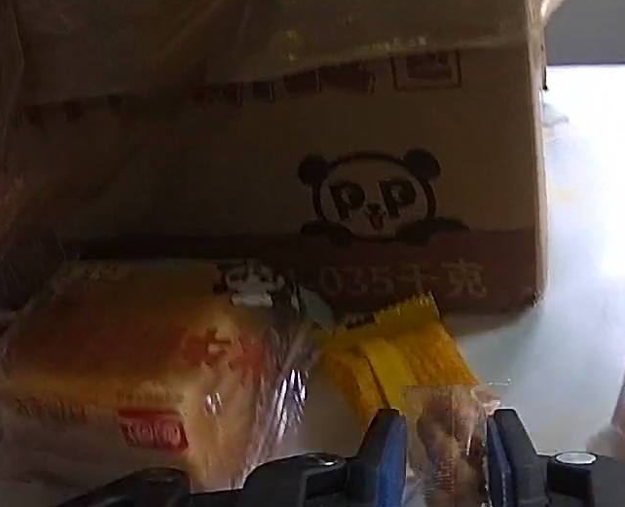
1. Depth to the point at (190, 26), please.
~21.5 centimetres.
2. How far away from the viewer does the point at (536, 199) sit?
~21.9 centimetres.
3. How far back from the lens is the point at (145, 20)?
~21.9 centimetres.
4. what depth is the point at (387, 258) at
~24.5 centimetres.
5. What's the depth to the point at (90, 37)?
~22.8 centimetres.
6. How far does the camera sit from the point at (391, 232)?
~23.9 centimetres.
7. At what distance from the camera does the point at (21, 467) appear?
~21.4 centimetres.
